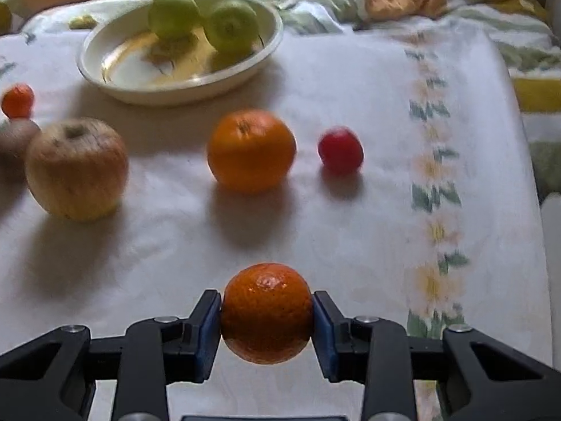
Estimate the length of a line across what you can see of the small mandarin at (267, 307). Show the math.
Real span ≈ 3.3 cm
Opposite edges: (267, 262), (267, 364)
Apparent span = 364 - 262 = 102 px
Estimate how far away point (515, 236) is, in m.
0.243
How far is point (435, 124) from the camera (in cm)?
32.6
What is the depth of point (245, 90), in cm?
36.3
